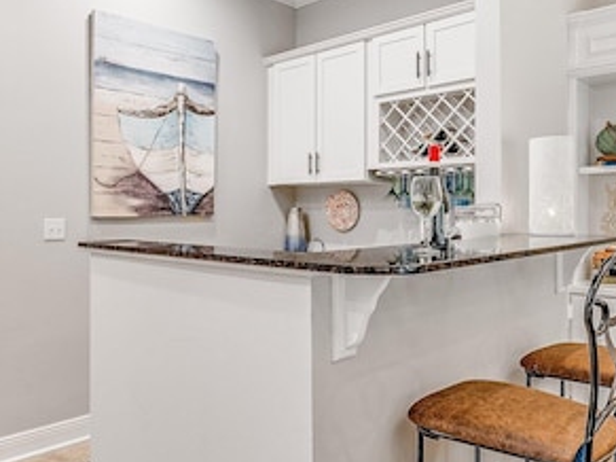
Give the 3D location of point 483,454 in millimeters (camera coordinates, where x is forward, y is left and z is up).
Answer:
(2089, -575, -737)

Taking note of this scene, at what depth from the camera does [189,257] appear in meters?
1.57

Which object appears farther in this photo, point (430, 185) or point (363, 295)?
point (430, 185)

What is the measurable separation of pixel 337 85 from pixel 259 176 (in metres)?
0.86

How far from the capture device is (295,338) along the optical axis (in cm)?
144

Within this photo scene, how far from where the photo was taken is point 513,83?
8.48ft

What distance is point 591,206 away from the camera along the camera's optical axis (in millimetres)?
3549

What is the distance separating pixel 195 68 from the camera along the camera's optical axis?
3.76m

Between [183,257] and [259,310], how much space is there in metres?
0.26

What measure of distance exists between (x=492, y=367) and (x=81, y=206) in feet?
7.30

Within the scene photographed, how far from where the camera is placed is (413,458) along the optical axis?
1762 mm

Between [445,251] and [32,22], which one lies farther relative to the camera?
[32,22]

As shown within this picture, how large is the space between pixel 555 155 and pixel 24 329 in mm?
2602

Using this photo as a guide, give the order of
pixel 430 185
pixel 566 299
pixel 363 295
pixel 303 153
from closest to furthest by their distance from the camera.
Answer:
pixel 363 295 < pixel 430 185 < pixel 566 299 < pixel 303 153

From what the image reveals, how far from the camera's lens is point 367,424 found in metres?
1.58

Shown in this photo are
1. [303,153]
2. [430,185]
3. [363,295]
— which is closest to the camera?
[363,295]

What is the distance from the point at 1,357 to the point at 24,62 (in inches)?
58.1

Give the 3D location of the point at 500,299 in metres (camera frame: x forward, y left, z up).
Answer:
(2.21, -0.67, -0.24)

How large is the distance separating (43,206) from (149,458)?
5.57 ft

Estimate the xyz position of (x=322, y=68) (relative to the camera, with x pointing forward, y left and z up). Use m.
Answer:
(3.99, -0.09, 1.08)

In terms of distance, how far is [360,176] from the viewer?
3.86 m

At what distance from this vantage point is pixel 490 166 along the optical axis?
8.07 ft

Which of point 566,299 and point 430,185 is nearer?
point 430,185
